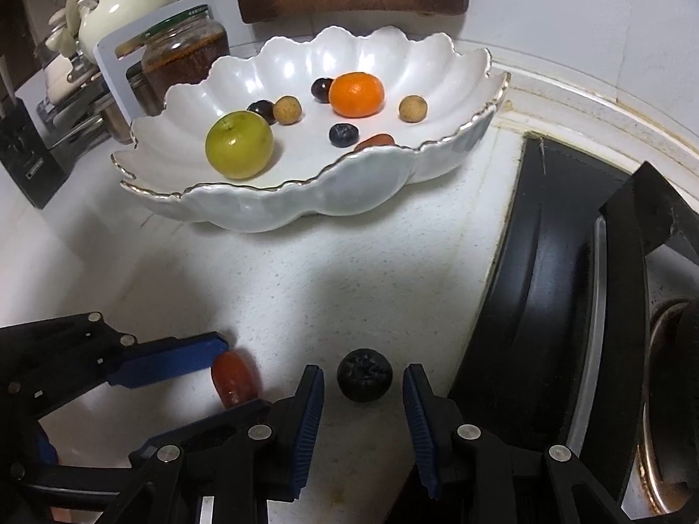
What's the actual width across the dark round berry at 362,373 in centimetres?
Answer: 2
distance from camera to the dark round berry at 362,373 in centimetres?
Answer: 12
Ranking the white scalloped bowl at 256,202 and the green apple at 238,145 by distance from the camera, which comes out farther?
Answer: green apple
